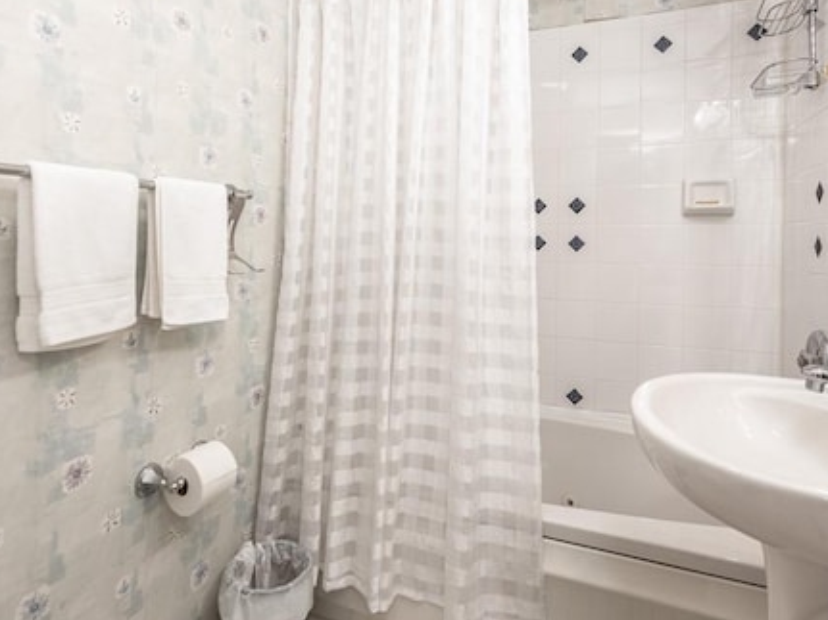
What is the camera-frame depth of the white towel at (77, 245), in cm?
86.5
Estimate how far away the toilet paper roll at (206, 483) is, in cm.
113.4
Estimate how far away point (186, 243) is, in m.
1.093
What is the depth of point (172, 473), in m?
1.117
